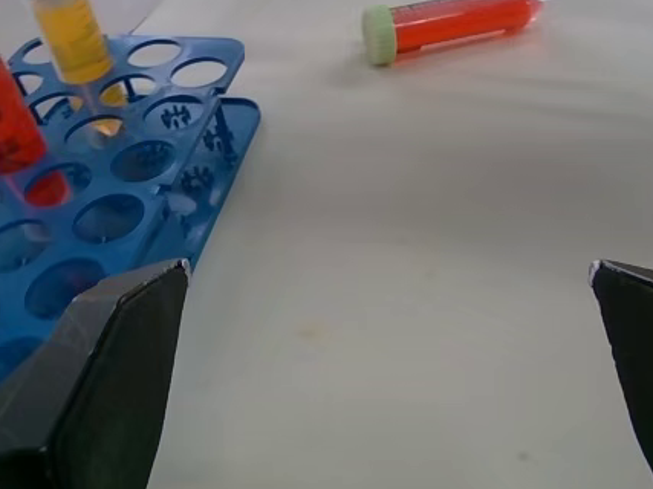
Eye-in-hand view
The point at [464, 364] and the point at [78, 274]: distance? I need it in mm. 145 mm
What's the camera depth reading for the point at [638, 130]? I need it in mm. 298 mm
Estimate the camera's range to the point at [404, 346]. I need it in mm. 228 mm
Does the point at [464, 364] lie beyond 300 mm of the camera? no
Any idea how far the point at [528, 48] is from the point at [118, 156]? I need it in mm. 249 mm
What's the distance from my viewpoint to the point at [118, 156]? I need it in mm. 262 mm
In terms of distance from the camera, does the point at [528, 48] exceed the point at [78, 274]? yes
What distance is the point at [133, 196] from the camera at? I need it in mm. 241 mm
